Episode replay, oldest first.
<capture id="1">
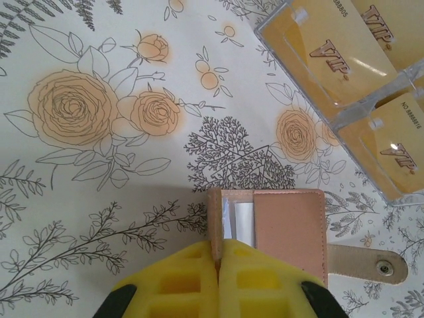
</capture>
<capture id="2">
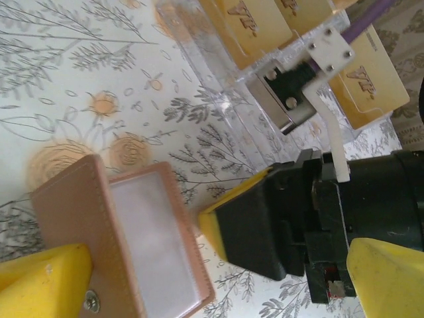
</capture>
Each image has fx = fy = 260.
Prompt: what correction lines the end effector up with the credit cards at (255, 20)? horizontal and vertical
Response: Right 3.4cm, up 8.3cm.

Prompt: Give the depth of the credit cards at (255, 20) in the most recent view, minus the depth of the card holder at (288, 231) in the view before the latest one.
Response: 6.1cm.

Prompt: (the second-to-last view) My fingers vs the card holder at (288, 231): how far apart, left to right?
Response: Right 4.6cm.

